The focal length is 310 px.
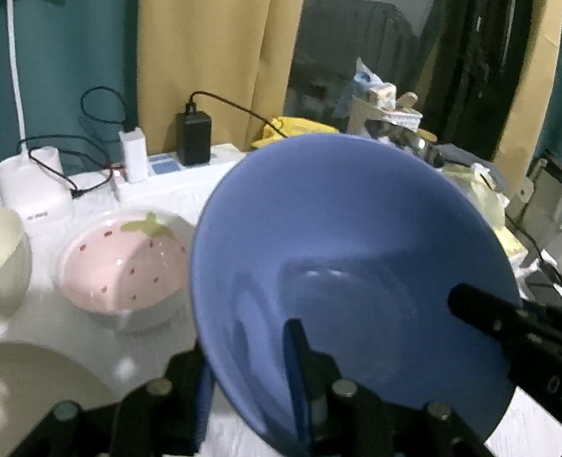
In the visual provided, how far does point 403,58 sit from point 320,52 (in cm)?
52.3

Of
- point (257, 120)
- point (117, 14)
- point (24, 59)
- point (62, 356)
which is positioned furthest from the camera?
point (257, 120)

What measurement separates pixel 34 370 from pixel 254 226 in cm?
17.6

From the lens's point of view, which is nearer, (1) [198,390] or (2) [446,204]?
(1) [198,390]

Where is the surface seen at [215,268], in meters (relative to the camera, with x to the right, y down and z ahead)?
(-0.026, 0.016, 0.123)

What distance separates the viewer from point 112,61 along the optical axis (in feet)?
1.114

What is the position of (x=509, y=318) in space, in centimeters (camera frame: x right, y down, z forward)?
(10.3, 3.7, 10.8)

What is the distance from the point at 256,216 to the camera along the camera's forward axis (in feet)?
0.530

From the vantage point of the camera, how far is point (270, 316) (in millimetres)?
171

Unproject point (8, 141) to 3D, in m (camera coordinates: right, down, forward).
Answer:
(-0.352, -0.126, 0.284)

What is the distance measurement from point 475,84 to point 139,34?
101.4 centimetres

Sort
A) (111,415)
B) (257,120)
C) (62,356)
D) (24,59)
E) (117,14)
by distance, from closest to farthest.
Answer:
1. (111,415)
2. (62,356)
3. (24,59)
4. (117,14)
5. (257,120)

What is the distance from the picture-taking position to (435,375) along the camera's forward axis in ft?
0.476

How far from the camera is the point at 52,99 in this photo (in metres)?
0.298

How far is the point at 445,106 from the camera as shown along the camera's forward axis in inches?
37.47

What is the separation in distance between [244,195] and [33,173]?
31.1 cm

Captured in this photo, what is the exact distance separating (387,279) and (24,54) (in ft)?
1.456

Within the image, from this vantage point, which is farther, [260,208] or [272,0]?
[272,0]

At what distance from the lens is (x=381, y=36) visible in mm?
870

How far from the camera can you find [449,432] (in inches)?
2.30

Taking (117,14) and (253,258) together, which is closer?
(253,258)

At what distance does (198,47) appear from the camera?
344mm

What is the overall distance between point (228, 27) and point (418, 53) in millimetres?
1060
